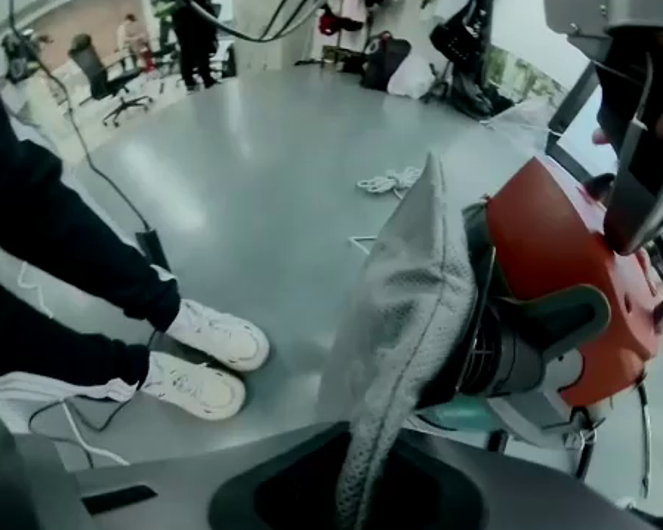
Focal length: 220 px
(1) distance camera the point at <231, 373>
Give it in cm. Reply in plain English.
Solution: About 40.0 centimetres from the camera.
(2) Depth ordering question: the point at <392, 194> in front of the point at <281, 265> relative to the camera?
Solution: no
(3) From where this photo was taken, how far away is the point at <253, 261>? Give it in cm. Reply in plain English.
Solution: It's roughly 56.2 centimetres from the lens.
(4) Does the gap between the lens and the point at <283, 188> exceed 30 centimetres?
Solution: yes
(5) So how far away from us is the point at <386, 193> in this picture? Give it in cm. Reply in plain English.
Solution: Approximately 75.0 centimetres.
